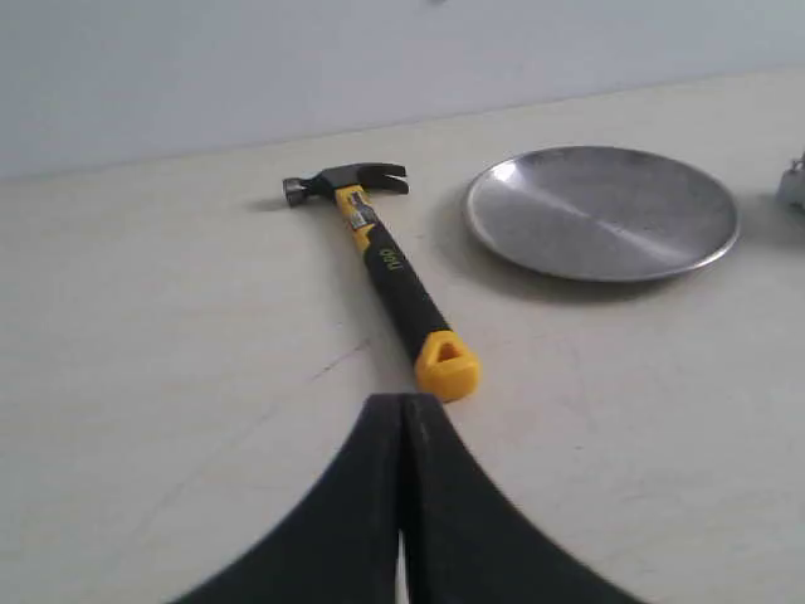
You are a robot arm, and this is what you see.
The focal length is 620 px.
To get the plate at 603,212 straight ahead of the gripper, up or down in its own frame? down
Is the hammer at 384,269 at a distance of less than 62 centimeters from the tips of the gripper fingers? yes
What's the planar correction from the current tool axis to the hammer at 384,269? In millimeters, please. left: 13, down: 72
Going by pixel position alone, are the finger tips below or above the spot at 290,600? above
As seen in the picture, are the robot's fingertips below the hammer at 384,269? yes
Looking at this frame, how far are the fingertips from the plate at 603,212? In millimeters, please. 417
